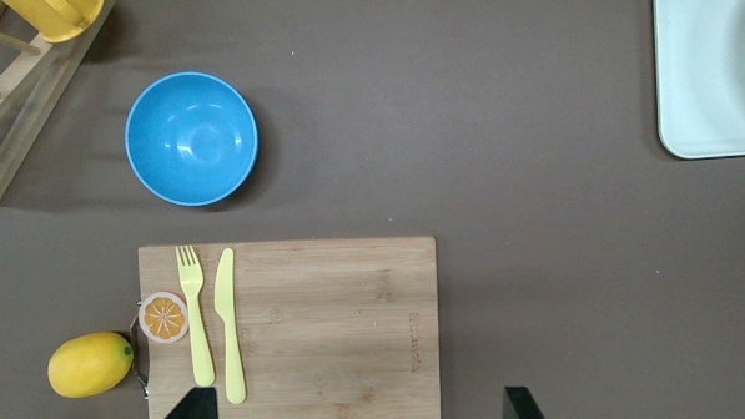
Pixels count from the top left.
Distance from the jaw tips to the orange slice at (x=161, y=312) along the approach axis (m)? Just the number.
0.361

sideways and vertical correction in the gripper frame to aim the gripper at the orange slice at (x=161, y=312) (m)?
0.245 to the left, 0.078 down

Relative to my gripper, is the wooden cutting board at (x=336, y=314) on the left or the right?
left

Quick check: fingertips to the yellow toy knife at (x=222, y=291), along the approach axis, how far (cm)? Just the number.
36.4

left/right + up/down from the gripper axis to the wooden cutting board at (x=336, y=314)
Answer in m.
0.052 to the left, 0.081 down

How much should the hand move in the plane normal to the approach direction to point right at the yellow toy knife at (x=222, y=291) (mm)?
177 to the left, 54 down

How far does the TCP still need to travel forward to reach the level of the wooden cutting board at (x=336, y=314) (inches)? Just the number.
14.3

